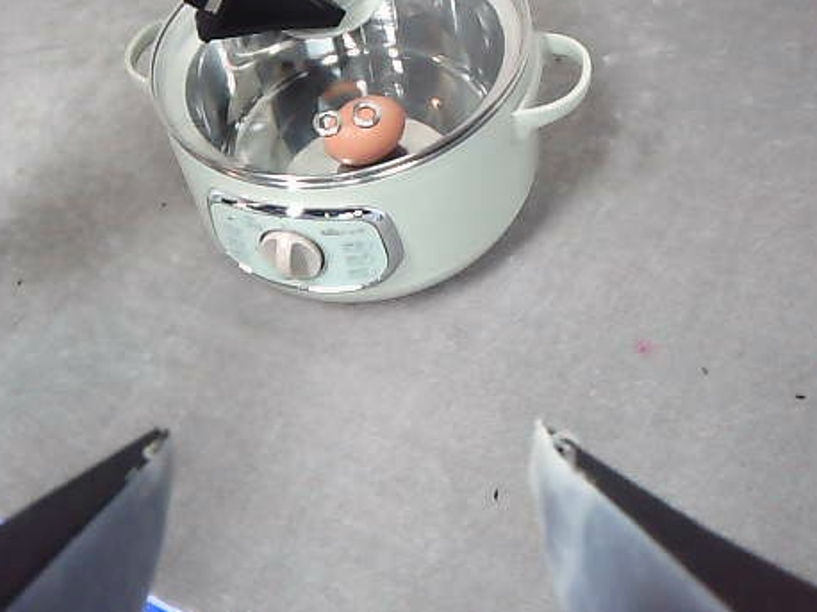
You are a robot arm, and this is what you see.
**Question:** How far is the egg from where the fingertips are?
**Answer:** 424 mm

